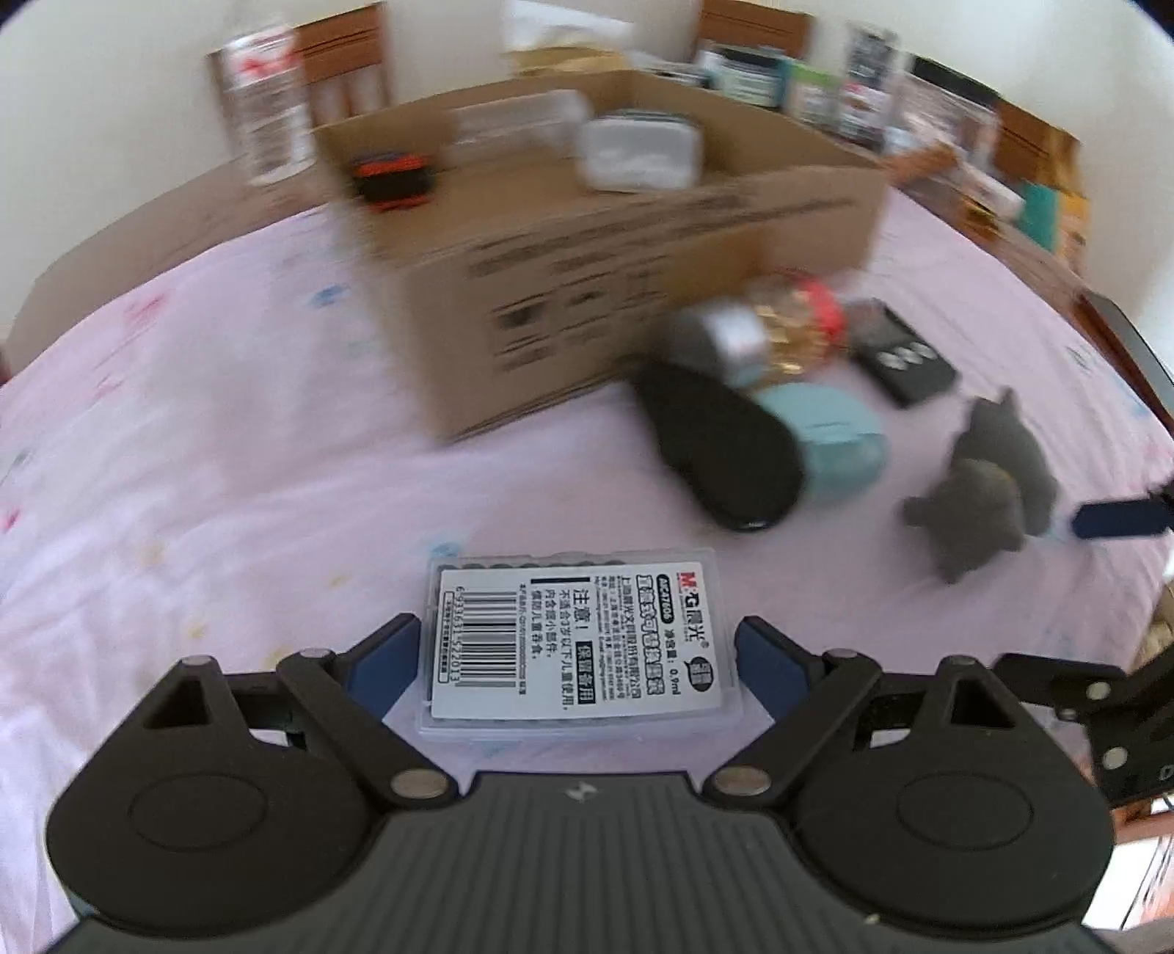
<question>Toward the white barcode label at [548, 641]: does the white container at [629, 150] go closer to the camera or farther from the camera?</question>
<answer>closer</answer>
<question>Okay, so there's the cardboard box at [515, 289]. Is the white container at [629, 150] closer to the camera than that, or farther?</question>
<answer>farther</answer>
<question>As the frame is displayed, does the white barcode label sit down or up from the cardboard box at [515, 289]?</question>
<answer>down</answer>
